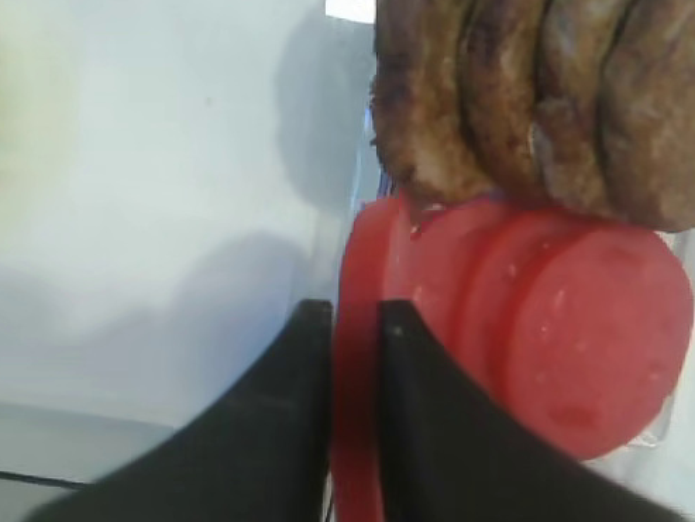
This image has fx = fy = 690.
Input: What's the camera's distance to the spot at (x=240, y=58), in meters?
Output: 0.231
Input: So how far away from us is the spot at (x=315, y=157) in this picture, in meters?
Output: 0.238
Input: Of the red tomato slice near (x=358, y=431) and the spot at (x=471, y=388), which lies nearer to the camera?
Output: spot at (x=471, y=388)
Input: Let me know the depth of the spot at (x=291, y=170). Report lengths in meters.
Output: 0.239
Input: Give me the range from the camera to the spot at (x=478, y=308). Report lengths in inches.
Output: 8.2
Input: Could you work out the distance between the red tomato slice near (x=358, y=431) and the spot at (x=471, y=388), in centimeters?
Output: 3.0
